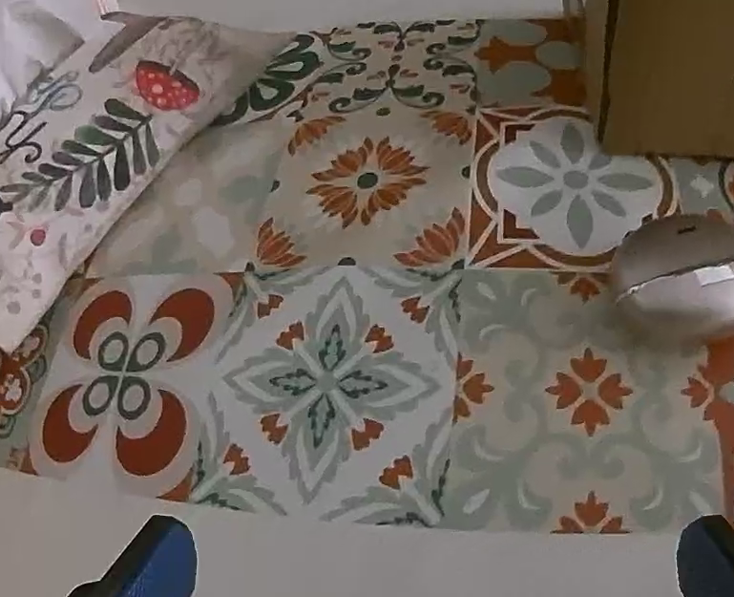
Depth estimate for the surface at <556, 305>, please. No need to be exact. I'd estimate 21 cm.
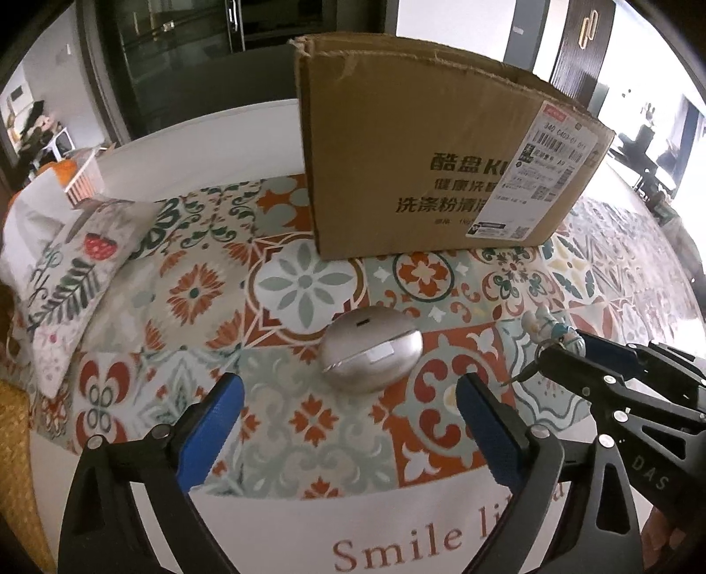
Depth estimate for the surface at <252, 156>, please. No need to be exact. I'd estimate 30 cm.
